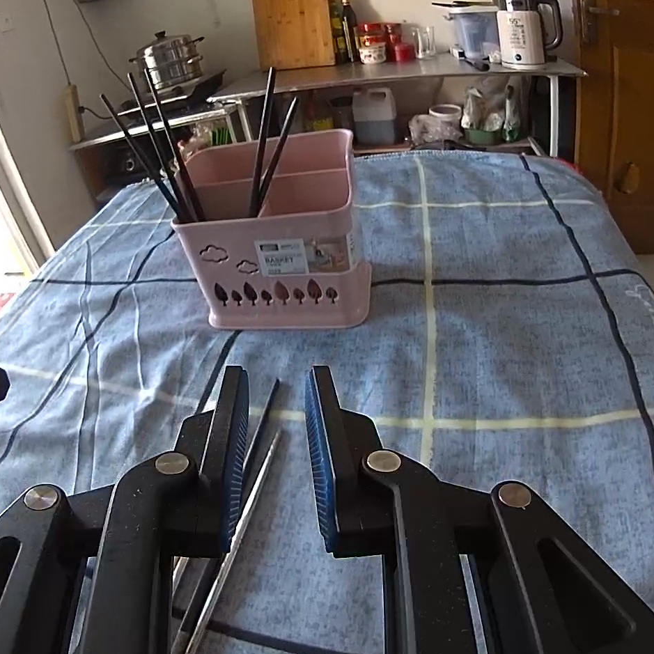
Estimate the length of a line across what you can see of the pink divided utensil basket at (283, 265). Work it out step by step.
Real size ≈ 14.4 cm
Opposite edges: (184, 250), (358, 225)
Size in the image = √((358 − 184)² + (250 − 225)²) = 176 px
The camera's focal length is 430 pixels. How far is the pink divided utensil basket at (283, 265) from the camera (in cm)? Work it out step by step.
Depth = focal length × real size / size in the image = 430 × 14.4 / 176 = 35.2 cm
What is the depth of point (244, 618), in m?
0.178
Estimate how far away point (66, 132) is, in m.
1.509
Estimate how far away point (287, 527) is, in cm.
22.3
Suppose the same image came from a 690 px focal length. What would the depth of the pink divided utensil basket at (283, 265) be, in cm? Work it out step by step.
Depth = focal length × real size / size in the image = 690 × 14.4 / 176 = 56.5 cm
